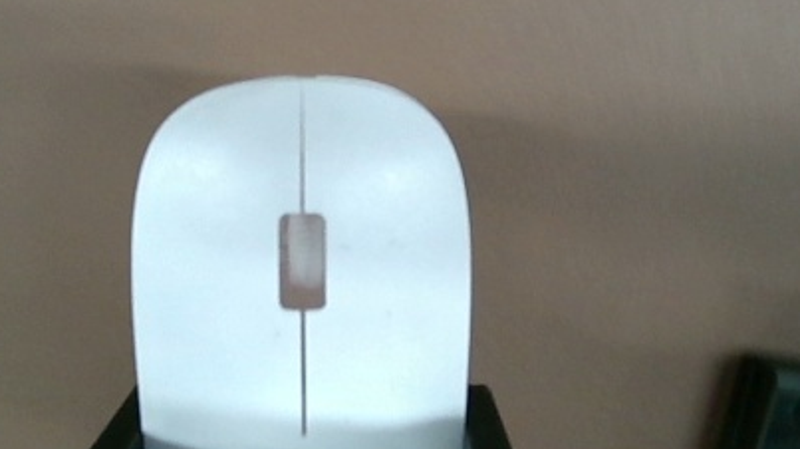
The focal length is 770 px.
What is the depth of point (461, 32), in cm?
19.3
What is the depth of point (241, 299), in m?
0.13
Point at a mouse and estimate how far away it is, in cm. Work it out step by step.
Location: (302, 253)
Opposite edges: (135, 352), (467, 352)
Apparent size = 467 - 135 = 332 px
Physical size ≈ 5.7 cm
Depth = focal length · physical size / apparent size = 770 · 5.7 / 332 = 13.2 cm
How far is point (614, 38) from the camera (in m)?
0.20
